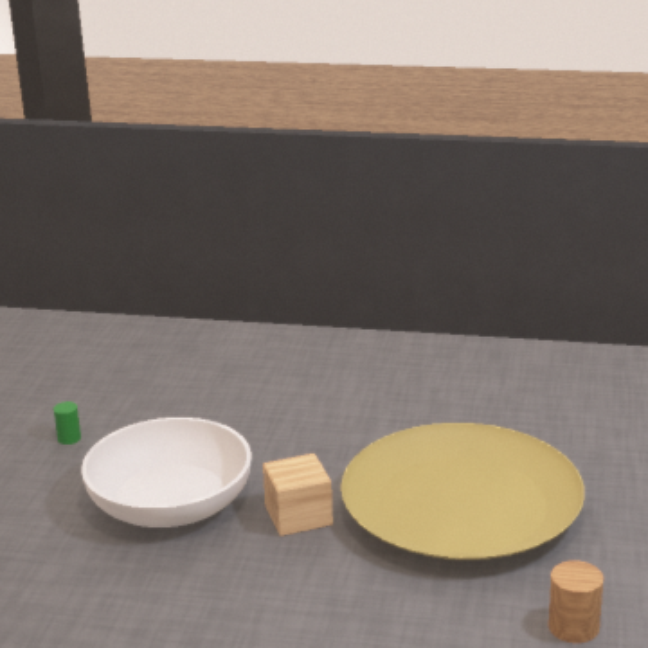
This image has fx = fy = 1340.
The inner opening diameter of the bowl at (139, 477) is 13.5 centimetres.
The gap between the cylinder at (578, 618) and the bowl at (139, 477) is 27.6 centimetres.
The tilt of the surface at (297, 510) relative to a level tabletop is 90°.
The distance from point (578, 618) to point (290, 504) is 25.6 centimetres.
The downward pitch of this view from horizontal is 26°.
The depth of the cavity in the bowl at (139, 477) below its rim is 3.4 centimetres.
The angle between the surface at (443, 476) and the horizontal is 0°.
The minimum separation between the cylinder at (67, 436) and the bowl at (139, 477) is 6.9 centimetres.
